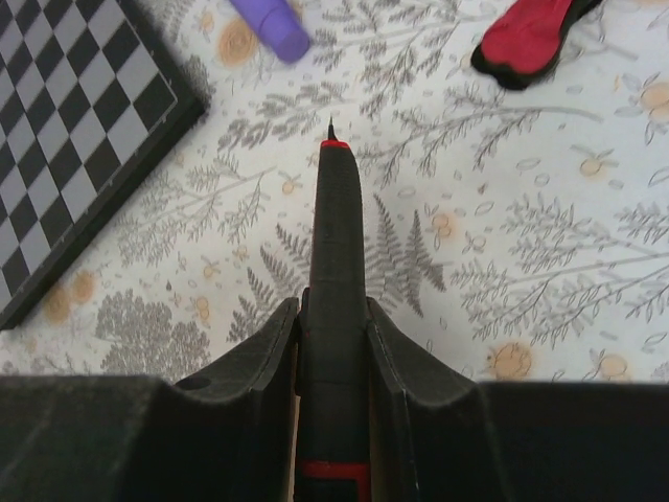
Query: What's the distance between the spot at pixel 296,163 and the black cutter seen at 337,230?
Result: 6.2 inches.
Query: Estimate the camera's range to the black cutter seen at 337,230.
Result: 5.3 inches.
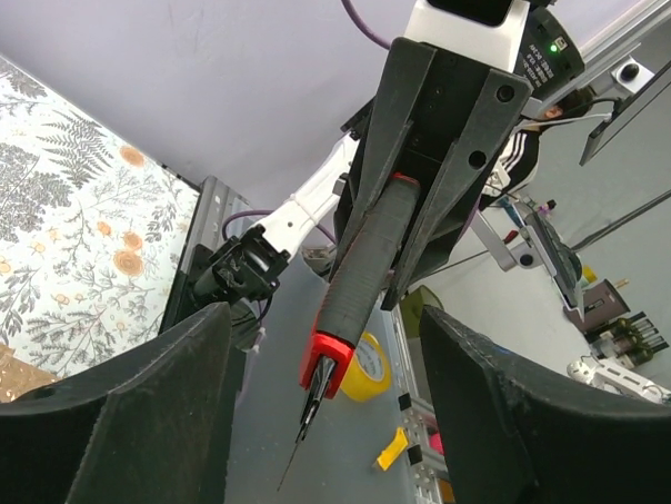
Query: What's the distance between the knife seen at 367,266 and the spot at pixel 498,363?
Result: 2.8 inches.
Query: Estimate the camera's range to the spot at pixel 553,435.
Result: 2.3 inches.
